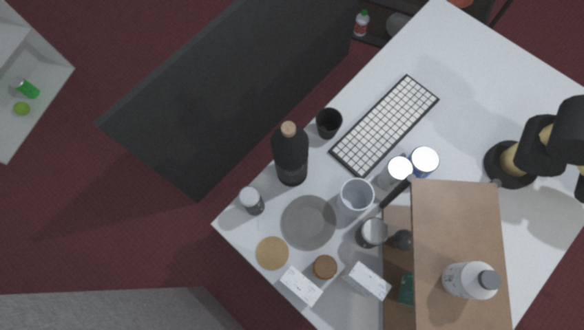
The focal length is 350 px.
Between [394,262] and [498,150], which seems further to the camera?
[498,150]

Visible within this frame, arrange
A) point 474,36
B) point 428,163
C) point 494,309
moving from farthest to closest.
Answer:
1. point 474,36
2. point 428,163
3. point 494,309

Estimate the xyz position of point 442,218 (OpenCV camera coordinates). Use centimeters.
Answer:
(29.6, 10.6, 69.6)

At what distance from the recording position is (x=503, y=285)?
654 mm

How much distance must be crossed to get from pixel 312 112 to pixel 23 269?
1.490 meters

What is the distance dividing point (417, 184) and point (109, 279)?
1411 millimetres

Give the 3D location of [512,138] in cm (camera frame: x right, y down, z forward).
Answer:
(64.4, -7.8, 103.6)

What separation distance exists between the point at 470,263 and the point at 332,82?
4.502ft

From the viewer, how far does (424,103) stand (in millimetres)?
1064

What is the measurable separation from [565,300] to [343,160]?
1.230 metres

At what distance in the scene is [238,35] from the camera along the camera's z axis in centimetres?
101.7

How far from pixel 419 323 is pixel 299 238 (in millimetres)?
386

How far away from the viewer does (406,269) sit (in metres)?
0.916

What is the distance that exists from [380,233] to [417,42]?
67.1cm

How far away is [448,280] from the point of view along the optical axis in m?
0.629

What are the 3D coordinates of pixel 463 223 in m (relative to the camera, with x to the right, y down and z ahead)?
(0.336, 0.114, 0.692)

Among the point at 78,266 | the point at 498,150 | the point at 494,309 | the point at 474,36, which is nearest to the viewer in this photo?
the point at 494,309

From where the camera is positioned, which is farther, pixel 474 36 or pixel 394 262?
pixel 474 36

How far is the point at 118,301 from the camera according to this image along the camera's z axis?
2.521 ft

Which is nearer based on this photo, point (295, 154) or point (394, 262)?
point (295, 154)

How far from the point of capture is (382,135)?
1034 mm

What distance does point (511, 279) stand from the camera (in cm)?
91.4

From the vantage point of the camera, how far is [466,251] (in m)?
0.675
